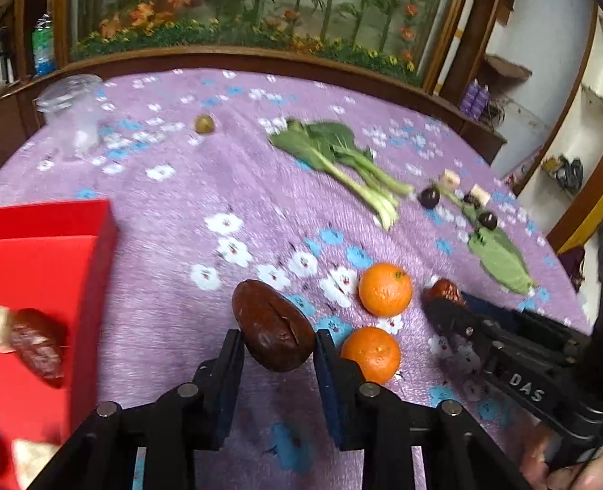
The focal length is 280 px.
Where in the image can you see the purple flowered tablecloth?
[199,204]

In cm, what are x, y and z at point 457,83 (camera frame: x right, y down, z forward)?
(91.8, -94.1, 119.9)

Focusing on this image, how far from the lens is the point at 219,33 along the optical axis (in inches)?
35.62

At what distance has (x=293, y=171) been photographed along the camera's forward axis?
267 millimetres

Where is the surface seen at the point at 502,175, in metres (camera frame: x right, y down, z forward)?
(1.251, -0.449, 1.330)

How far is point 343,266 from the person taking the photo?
7.90 inches

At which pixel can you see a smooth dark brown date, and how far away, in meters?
(271, 331), 0.112 meters

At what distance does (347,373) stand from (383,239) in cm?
15.9

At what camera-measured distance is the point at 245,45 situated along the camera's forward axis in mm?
966

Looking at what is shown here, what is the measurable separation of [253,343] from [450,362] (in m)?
0.146

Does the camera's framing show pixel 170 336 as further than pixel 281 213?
No

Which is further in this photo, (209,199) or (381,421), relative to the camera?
(209,199)

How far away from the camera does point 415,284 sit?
20.6 centimetres

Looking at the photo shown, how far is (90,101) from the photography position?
203mm

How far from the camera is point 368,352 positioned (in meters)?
0.133

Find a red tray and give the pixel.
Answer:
[25,228]

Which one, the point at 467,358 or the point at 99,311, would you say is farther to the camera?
the point at 467,358

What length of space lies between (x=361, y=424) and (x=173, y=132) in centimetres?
33.6

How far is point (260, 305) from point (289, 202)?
0.130 metres

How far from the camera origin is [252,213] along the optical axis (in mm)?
216
